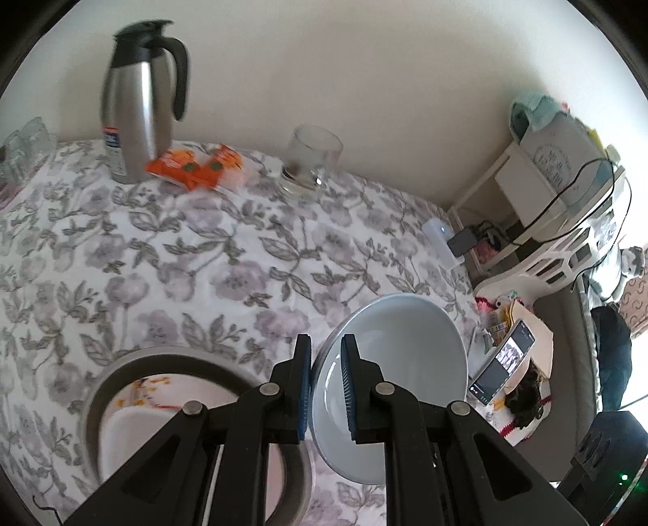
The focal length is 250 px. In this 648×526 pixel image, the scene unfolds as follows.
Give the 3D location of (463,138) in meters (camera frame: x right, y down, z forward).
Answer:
(0.328, -0.327, 0.447)

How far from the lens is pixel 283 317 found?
1.029 feet

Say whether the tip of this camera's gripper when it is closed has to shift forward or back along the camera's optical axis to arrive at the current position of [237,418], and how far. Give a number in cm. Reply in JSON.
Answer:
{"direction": "back", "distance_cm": 6.6}

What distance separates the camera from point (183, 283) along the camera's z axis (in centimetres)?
28.3

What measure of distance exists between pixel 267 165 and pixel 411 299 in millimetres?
405

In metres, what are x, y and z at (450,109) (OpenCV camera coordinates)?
(0.272, -0.360, 0.386)

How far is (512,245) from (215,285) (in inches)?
23.31

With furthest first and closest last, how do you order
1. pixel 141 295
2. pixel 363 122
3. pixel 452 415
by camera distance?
pixel 363 122 → pixel 141 295 → pixel 452 415

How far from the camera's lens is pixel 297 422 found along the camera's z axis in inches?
2.76

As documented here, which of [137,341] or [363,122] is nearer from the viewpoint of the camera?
[137,341]

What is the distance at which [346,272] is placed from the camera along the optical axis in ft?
1.25

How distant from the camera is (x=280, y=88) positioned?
35.4 cm

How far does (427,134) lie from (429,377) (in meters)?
0.51

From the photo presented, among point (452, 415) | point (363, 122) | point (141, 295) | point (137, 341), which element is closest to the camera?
point (452, 415)

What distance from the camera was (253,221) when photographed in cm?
36.0

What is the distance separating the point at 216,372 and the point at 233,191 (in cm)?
27.6

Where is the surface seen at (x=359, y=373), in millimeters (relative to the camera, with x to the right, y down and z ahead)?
(14, 37, 92)

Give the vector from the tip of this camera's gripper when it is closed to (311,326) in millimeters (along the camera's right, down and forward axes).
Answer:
(-14, 28, 191)

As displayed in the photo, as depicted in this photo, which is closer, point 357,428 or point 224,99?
point 357,428

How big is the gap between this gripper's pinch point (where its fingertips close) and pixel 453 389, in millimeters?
100

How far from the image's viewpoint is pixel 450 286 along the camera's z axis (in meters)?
0.46

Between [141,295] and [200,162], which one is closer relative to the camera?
[141,295]

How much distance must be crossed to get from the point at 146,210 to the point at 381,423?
396 millimetres

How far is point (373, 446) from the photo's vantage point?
0.412ft

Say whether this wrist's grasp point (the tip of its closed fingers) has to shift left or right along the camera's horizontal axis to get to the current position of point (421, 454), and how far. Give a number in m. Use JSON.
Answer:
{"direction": "right", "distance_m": 0.026}

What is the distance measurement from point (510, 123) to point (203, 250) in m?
0.67

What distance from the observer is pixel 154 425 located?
172 mm
